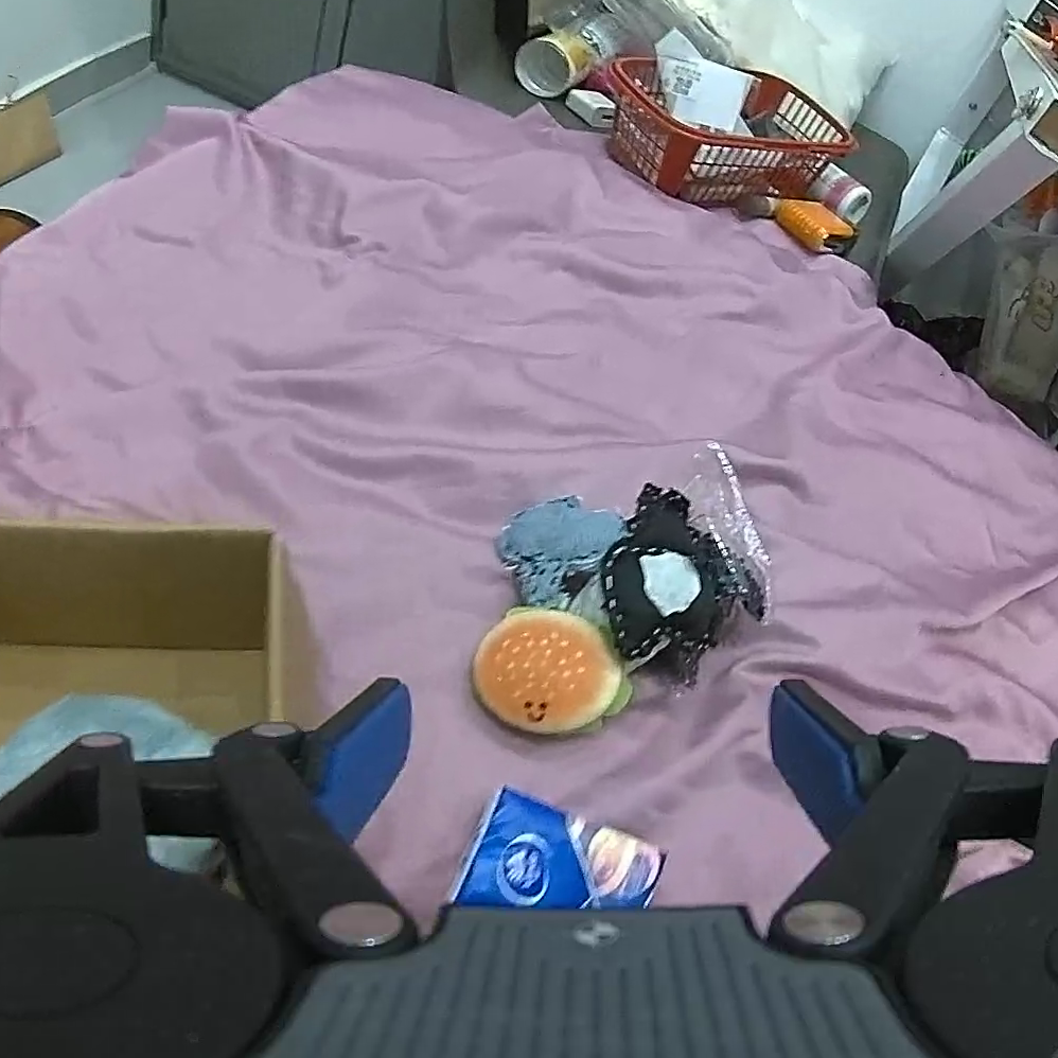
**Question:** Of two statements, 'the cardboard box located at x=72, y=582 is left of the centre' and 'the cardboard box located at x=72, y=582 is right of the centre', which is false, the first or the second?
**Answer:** the second

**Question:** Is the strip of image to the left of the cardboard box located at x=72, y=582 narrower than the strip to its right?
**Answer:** yes

